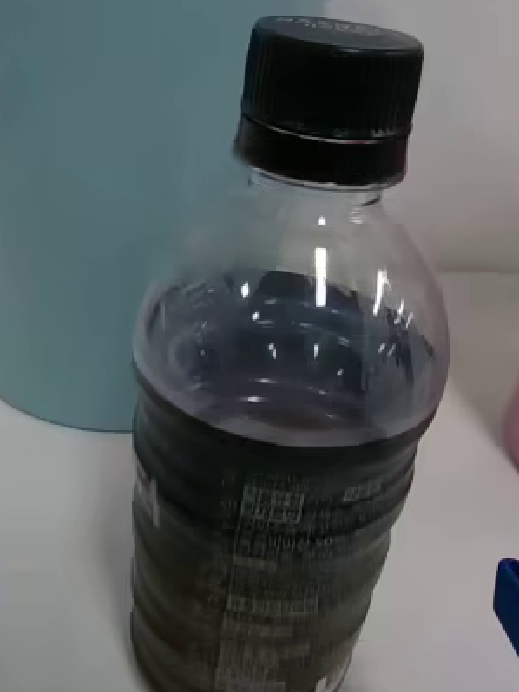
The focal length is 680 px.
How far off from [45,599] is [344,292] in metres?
0.161

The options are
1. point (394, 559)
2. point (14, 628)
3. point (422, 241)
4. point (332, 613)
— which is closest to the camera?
point (332, 613)

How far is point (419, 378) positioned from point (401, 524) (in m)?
0.155

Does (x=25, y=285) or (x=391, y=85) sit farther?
(x=25, y=285)

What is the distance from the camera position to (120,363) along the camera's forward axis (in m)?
0.277

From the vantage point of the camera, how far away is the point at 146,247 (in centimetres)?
25.2

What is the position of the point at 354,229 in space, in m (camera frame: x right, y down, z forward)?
(0.017, -0.021, 0.126)

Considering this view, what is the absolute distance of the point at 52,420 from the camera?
0.982ft

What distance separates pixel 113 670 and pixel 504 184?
0.377m

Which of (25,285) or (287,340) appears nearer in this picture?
(287,340)

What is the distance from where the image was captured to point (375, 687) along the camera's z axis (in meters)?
0.208

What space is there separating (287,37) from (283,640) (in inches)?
5.08

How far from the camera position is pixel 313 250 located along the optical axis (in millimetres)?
125

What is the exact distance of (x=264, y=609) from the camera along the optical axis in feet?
0.498

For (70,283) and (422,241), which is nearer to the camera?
(70,283)

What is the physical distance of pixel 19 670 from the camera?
0.652 ft

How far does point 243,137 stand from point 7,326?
18.9cm

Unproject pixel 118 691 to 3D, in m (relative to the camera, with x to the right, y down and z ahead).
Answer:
(-0.042, 0.104, 0.197)

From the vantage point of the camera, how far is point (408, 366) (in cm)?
13.3

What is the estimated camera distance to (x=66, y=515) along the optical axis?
0.257m

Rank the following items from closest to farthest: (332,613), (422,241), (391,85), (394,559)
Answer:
(391,85) → (332,613) → (394,559) → (422,241)

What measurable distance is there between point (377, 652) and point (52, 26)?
22.2cm

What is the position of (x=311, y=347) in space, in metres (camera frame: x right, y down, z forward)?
(0.009, 0.000, 0.125)
